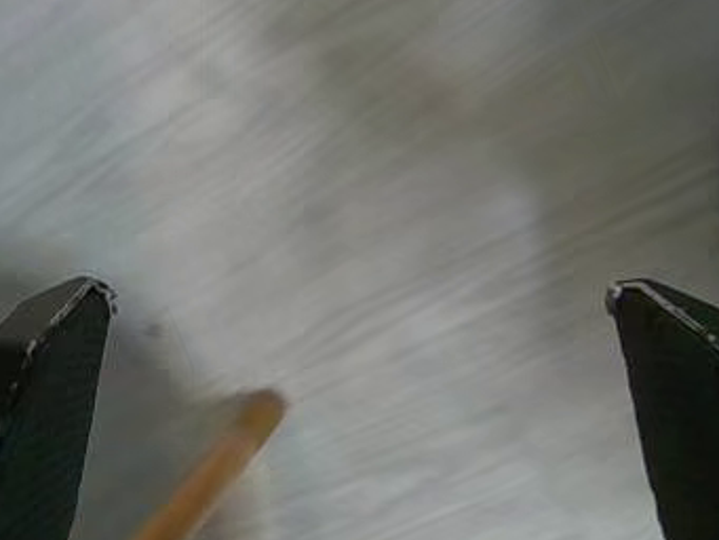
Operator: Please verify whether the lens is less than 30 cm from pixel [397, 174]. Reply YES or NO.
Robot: NO
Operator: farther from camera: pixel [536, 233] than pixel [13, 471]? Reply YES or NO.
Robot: YES
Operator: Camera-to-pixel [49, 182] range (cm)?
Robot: 55 cm
